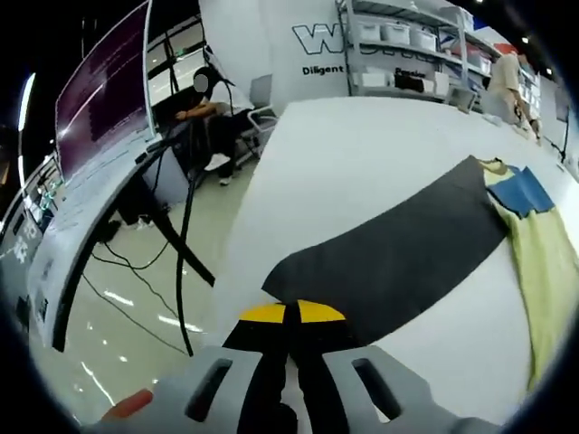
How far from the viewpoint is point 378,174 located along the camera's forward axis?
10.80 inches

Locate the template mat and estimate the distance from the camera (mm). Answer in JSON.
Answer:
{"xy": [398, 253], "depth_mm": 159}

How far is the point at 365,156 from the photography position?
0.320 meters

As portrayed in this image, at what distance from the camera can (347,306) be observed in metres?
0.133

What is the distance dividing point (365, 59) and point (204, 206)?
263.6cm

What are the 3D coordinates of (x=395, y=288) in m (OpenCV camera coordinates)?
(0.086, 0.060, 0.137)

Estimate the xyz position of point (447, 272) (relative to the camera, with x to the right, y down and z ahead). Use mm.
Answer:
(145, 53, 133)

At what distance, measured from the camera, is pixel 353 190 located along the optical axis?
0.254 m

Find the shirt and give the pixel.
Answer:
[548, 271]

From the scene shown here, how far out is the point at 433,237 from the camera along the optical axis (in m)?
0.163

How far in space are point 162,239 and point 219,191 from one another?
75.2cm

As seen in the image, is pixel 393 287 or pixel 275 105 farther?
pixel 275 105

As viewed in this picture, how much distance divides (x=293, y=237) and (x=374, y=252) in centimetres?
9.0

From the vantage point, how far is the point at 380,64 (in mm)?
1741

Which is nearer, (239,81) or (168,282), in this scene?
(168,282)

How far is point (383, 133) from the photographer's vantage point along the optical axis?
0.398 metres

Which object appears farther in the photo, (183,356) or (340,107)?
(183,356)

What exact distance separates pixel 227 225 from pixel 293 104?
1.022 meters

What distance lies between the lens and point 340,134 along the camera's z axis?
0.418 metres
